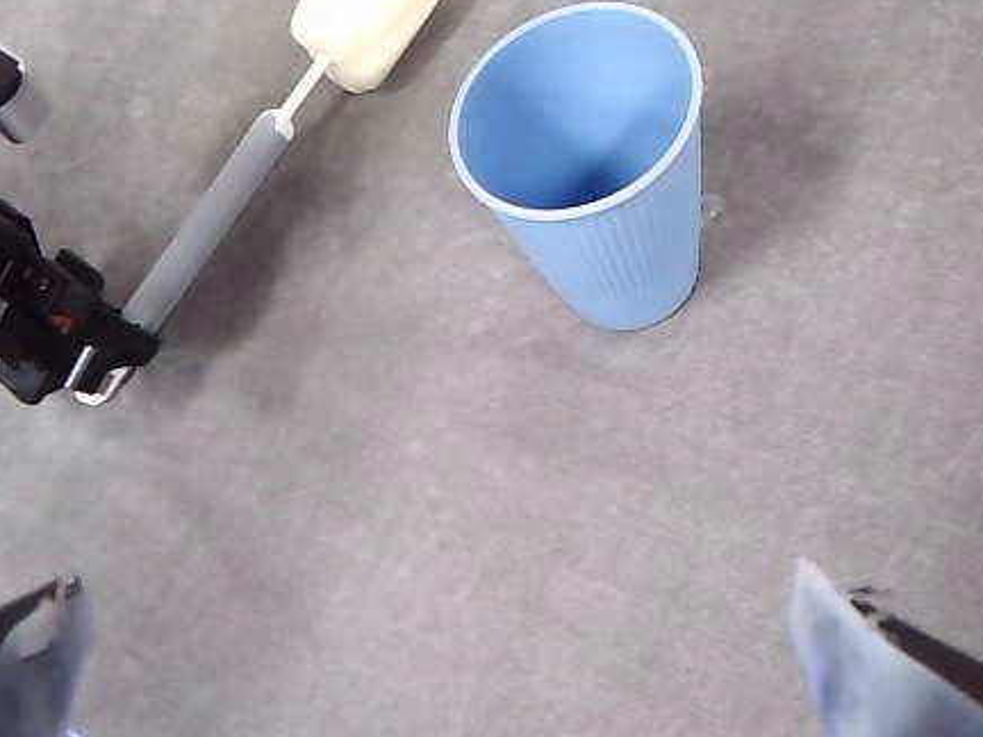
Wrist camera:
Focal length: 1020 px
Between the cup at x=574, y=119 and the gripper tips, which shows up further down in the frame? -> The gripper tips.
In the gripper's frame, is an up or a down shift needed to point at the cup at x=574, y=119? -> Up.
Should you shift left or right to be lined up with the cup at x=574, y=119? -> Right.
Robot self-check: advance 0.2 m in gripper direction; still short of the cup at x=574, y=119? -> Yes.
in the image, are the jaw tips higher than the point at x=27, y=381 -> No.
